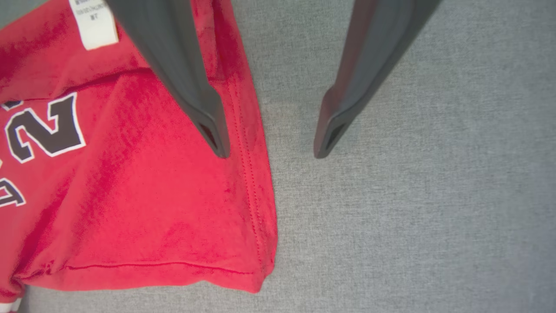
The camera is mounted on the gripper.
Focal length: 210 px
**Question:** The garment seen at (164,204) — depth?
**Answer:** 14.6 cm.

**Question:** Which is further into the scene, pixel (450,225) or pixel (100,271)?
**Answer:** Pixel (100,271) is deeper.

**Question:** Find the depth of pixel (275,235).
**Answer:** Close to 13.8 cm.

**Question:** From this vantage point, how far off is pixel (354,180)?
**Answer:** That's 13.2 cm.

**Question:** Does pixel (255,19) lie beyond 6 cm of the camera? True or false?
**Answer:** True

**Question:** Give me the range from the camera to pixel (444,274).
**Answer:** Looks like 13.0 cm.

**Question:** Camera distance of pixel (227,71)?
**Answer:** I'd estimate 13.4 cm.

